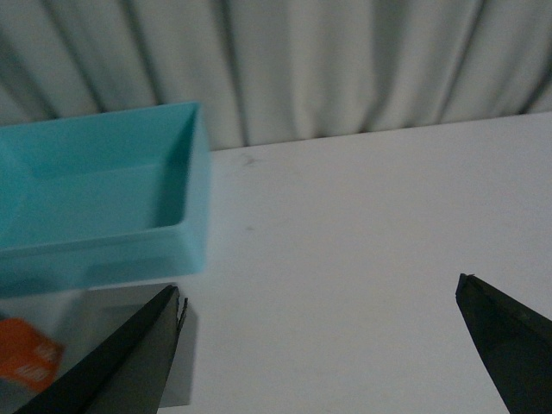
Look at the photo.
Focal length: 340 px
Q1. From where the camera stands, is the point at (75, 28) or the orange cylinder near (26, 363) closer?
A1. Looking at the point at (75, 28) and the orange cylinder near (26, 363), the camera sits closer to the orange cylinder near (26, 363).

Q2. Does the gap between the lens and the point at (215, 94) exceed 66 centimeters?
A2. No.

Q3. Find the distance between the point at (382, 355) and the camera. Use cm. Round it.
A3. The camera sees the point at (382, 355) at a depth of 34 centimeters.

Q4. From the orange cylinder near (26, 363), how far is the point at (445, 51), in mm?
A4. Measured in 3D, the distance from the orange cylinder near (26, 363) to the point at (445, 51) is 602 millimeters.

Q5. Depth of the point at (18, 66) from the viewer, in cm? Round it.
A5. From where the picture was taken, the point at (18, 66) is about 46 centimeters away.

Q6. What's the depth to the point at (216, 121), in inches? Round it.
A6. The estimated depth of the point at (216, 121) from the camera is 21 inches.

